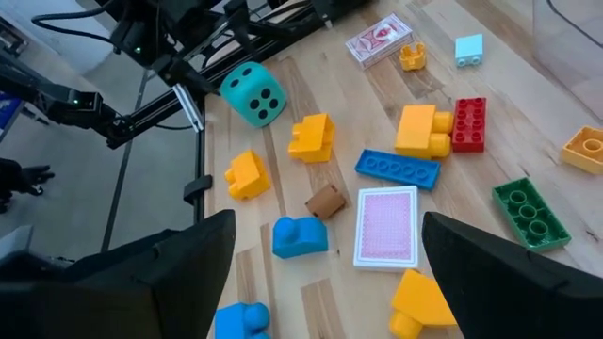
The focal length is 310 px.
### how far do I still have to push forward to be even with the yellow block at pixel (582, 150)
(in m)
About 0.178 meters.

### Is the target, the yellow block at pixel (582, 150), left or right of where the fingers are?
It's right for the yellow block at pixel (582, 150).

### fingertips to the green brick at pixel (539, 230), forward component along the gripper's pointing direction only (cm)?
Approximately 14.0 centimeters.

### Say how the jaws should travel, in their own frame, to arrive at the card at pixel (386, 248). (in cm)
Using the gripper's own axes, the move from the fingertips to the card at pixel (386, 248) is 7.7 centimeters to the right, 13.2 centimeters down and 17.4 centimeters forward.

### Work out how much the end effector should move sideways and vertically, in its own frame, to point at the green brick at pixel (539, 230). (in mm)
To line the gripper up with the green brick at pixel (539, 230) in its own frame, it should move 201 millimeters to the right and 90 millimeters down.

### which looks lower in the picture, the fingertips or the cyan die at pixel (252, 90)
In the picture, the fingertips appear lower than the cyan die at pixel (252, 90).

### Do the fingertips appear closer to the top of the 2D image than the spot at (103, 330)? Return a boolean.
True.

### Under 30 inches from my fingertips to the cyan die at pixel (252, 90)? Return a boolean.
True

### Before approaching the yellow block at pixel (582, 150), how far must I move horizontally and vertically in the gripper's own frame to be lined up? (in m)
Shift 0.252 meters to the right and 0.026 meters down.

